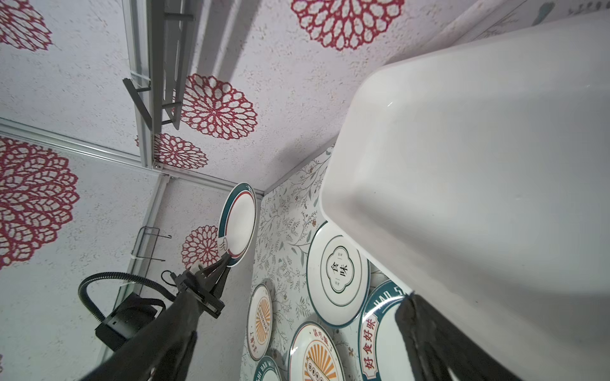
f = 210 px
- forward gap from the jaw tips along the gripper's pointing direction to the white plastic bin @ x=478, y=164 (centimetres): 17.5
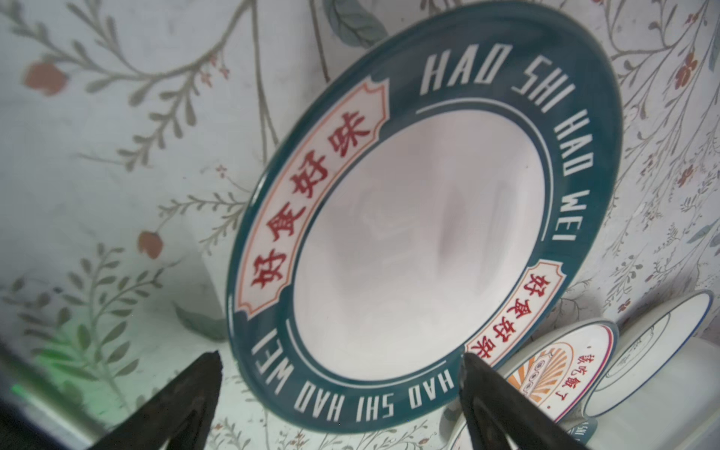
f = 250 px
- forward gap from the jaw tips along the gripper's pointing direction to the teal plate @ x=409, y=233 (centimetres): 3.2
